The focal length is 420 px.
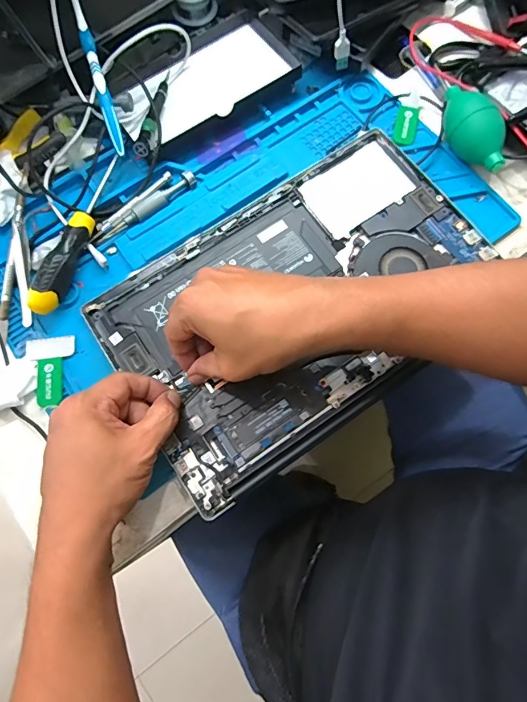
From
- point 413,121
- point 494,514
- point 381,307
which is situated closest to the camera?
point 381,307

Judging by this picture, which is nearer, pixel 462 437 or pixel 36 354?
pixel 36 354

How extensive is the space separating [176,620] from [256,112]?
43.59 inches

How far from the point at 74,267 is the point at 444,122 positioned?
0.41 metres

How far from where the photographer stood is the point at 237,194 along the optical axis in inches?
17.18

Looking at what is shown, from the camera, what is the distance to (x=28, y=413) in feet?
1.27

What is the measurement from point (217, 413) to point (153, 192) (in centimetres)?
23.6

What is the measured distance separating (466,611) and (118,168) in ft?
1.59

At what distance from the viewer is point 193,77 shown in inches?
18.77

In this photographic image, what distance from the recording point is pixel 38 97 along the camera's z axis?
1.560 ft

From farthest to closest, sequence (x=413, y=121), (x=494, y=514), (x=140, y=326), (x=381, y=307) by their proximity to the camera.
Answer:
(x=413, y=121) → (x=140, y=326) → (x=494, y=514) → (x=381, y=307)

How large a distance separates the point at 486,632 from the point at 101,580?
23.9cm

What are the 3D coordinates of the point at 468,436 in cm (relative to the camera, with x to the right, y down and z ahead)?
(23.9, 9.9, 49.4)

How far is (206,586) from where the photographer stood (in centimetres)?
57.6

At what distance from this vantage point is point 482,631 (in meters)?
0.23

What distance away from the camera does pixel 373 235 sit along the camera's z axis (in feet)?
1.35

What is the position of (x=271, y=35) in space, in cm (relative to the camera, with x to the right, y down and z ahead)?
(0.9, -35.7, 47.9)

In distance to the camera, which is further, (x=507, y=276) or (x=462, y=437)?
(x=462, y=437)

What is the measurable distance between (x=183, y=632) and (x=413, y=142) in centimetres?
114.0

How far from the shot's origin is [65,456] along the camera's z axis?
292mm

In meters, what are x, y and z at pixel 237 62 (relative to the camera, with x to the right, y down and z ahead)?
(-0.029, -0.326, 0.480)

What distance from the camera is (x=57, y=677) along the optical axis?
0.26 m

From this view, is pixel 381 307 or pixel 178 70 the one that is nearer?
pixel 381 307
